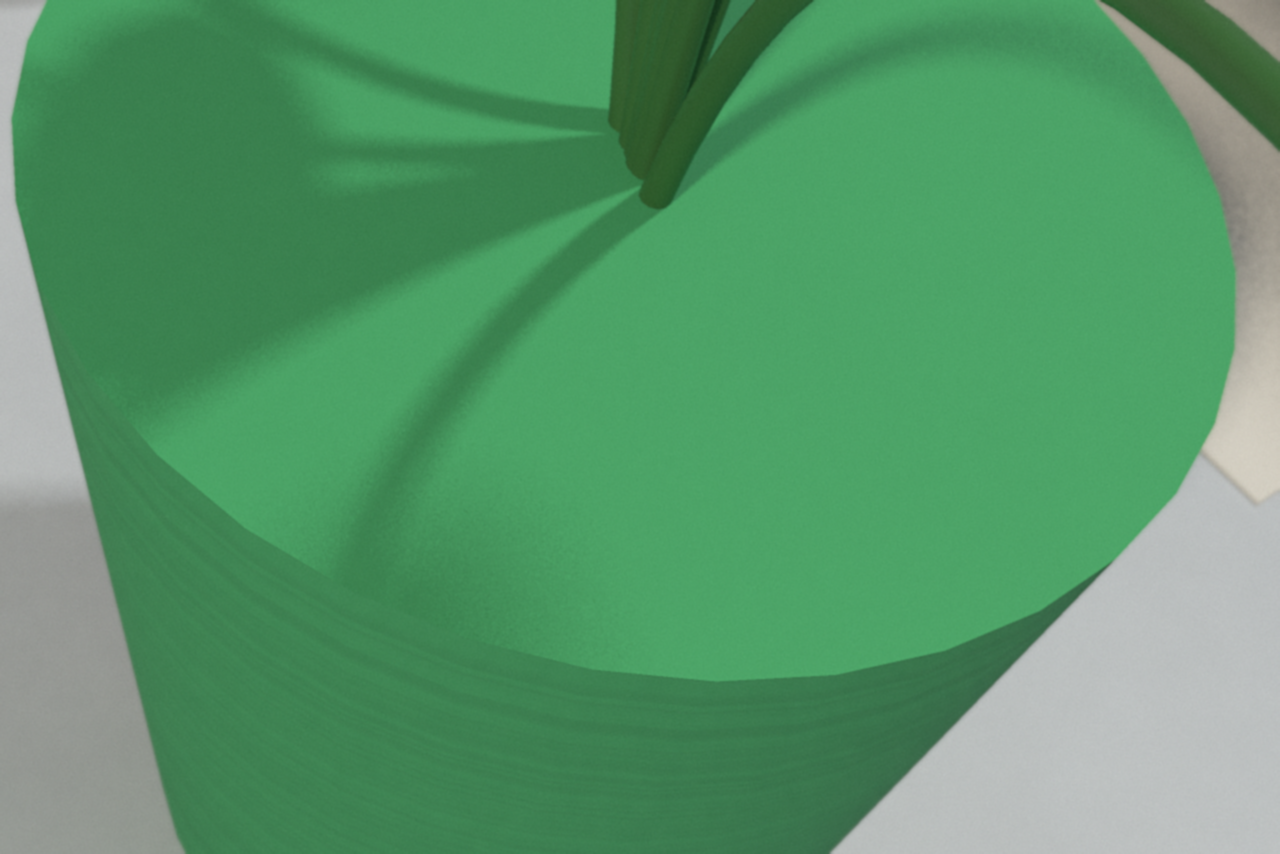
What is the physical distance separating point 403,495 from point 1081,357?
0.267 ft

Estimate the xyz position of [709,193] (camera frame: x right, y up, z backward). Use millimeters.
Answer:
(8, 27, -294)

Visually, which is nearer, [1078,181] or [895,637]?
[895,637]

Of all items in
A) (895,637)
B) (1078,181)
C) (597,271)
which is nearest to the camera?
(895,637)

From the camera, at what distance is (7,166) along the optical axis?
44.9cm

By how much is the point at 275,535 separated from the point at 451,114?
0.211ft

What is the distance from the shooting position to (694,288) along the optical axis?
285mm

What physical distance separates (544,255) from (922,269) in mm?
44

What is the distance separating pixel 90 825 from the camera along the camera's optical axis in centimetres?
37.3

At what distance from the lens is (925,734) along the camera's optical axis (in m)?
0.293

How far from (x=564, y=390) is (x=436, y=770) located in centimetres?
4.5

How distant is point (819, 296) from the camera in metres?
0.287

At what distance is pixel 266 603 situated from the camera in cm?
26.4

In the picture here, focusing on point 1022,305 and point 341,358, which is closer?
point 341,358

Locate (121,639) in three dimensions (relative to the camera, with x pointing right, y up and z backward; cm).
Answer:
(-8.0, -3.3, -39.3)

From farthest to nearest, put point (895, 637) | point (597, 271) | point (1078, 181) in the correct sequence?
point (1078, 181), point (597, 271), point (895, 637)

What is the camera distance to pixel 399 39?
0.301m

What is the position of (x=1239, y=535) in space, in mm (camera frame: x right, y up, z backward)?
(106, -19, -450)

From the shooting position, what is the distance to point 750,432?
0.273m

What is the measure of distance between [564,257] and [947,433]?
0.047 metres

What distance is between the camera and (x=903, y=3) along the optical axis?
12.68 inches

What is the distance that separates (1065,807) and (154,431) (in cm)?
19.9
